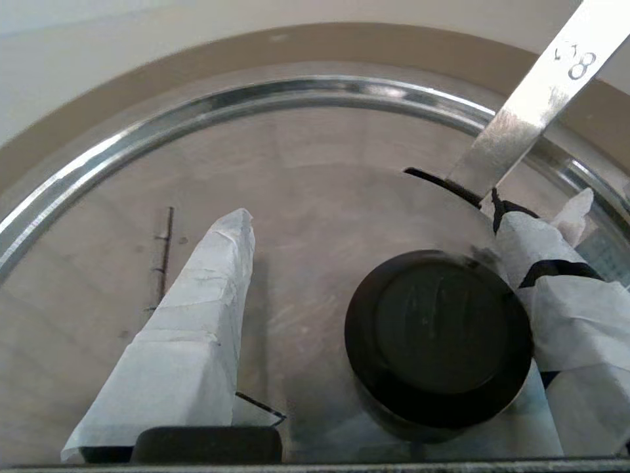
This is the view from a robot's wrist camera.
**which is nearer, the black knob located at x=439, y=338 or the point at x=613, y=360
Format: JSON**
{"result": "point at x=613, y=360"}

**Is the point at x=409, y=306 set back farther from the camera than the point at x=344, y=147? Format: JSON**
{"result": false}

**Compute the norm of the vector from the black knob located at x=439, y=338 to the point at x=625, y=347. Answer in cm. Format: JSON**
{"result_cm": 4.4}

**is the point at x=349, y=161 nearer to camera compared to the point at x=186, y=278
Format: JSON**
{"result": false}

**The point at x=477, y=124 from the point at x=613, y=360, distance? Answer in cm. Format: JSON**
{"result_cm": 12.3}

